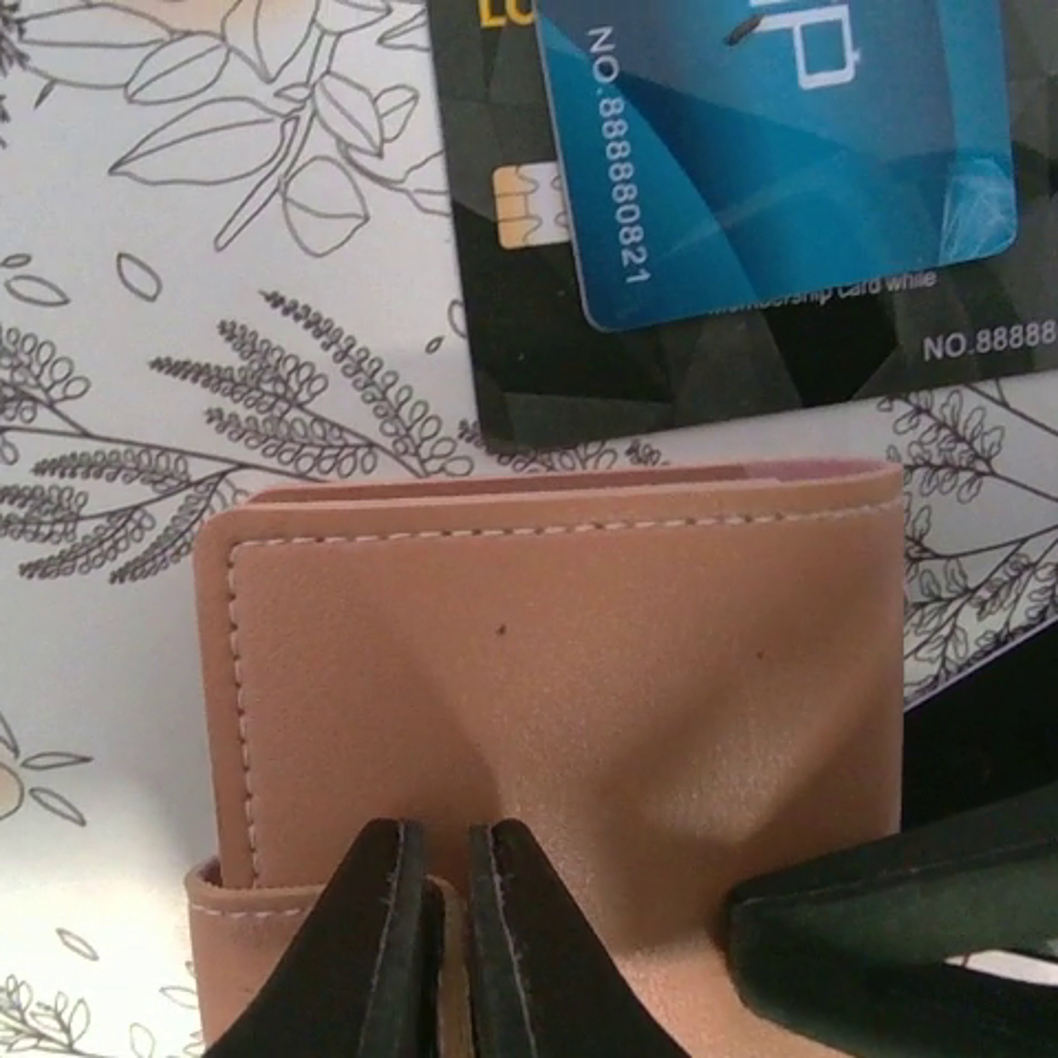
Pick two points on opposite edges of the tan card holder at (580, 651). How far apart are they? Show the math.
Real span ≈ 7.4 cm
Opposite edges: (210, 749), (900, 759)
Apparent span = √((900 - 210)² + (759 - 749)²) = 690 px
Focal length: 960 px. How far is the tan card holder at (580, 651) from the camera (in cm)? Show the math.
Depth = focal length × real span / apparent span = 960 × 7.4 / 690 = 10.3 cm
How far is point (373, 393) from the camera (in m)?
0.104
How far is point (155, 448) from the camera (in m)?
0.102
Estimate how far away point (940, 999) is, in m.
0.099
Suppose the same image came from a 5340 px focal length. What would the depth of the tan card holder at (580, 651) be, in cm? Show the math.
Depth = focal length × real span / apparent span = 5340 × 7.4 / 690 = 57.3 cm
